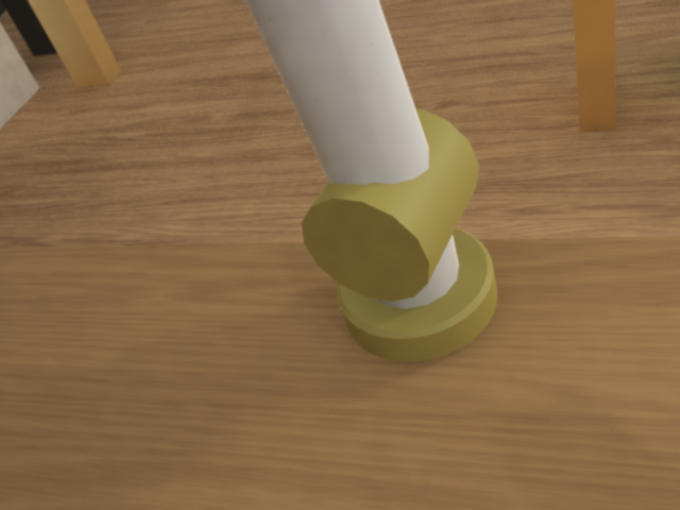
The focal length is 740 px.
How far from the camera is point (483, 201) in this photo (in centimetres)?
171.9

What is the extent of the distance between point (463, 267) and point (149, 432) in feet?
0.89

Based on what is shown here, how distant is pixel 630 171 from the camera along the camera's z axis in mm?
1663

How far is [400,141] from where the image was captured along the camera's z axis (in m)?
0.46

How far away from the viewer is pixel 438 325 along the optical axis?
53.0cm

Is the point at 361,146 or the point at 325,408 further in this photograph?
the point at 325,408

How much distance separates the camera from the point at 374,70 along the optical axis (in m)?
0.43

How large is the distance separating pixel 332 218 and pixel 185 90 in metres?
2.17

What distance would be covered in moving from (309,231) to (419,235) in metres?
0.08

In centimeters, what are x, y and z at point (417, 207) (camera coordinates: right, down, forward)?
(4.9, -3.0, 47.3)

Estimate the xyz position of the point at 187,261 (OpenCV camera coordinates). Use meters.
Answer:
(-0.146, 0.007, 0.716)

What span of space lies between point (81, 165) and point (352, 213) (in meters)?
2.05

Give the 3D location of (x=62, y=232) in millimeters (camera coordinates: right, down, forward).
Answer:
(-768, -63, 2085)

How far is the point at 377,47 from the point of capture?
1.415 feet

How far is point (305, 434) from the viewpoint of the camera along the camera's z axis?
0.53 metres

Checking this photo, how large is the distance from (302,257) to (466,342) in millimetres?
192

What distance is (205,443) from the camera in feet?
1.81

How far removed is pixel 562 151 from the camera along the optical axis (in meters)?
1.78

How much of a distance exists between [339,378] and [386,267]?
0.11 metres
